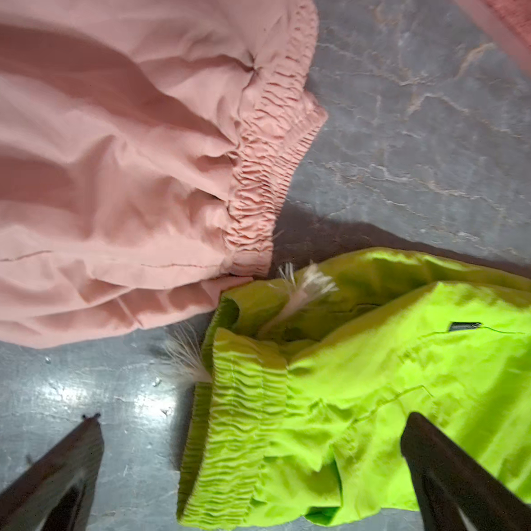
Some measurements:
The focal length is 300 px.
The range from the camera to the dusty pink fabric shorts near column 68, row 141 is 15.4 cm.
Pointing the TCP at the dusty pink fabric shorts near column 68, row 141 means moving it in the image up.
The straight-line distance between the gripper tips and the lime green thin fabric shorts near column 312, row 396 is 12.0 cm.
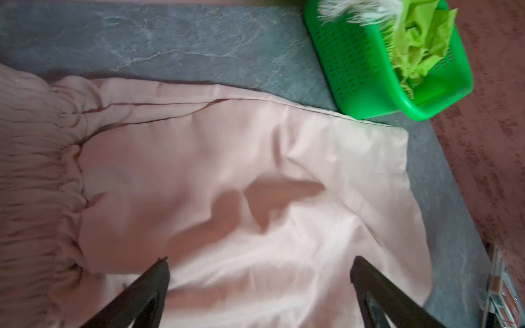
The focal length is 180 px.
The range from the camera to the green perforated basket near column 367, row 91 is 24.2 cm.
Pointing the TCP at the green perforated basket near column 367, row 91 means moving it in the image up.
